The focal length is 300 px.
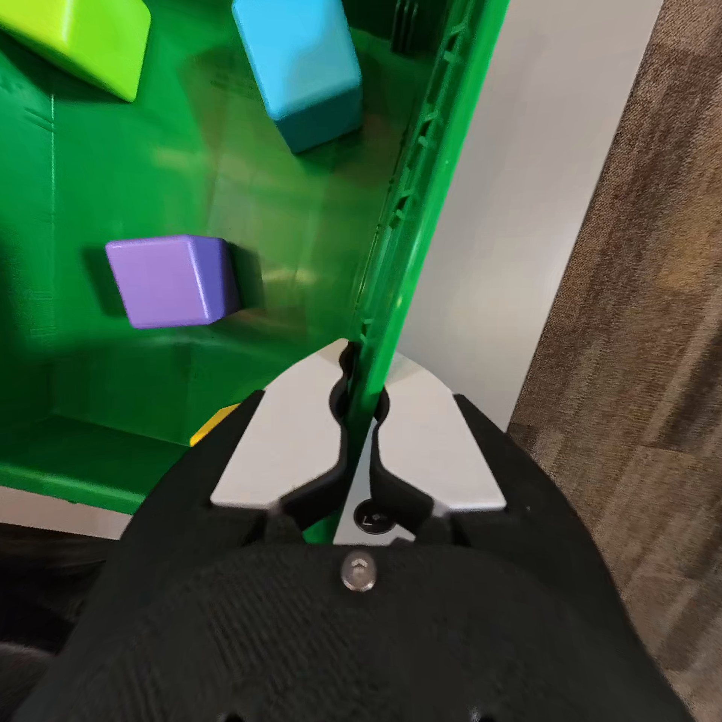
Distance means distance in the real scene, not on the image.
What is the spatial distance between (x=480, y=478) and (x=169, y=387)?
0.202m

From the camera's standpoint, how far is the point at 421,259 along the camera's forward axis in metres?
0.093

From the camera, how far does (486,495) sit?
2.65 inches

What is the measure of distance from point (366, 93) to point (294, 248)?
86 mm

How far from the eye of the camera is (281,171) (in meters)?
0.166

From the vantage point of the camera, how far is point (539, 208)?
176 mm

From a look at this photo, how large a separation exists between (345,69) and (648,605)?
192.7 centimetres

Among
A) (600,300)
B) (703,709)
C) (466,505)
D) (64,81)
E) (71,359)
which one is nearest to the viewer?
(466,505)

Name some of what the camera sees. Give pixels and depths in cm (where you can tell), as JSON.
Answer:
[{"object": "purple cube", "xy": [168, 281], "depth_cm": 13.7}, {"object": "green bin", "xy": [406, 250], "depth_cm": 9.6}, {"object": "lime green cube", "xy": [78, 43], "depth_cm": 12.2}, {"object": "yellow cube", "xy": [211, 423]}, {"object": "light blue cube", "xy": [304, 70], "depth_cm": 11.9}]

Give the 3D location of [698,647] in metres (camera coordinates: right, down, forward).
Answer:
(1.420, 1.206, 1.276)

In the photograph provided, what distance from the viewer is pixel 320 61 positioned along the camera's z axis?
0.118m

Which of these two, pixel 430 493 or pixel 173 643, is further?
pixel 430 493

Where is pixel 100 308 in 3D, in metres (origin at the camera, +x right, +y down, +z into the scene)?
(-0.161, -0.033, 0.187)

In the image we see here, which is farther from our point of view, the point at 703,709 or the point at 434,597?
the point at 703,709

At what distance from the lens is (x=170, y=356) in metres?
0.195

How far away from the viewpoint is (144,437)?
20.9cm

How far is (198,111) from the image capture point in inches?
6.27

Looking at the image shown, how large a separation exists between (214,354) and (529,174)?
8.47 inches
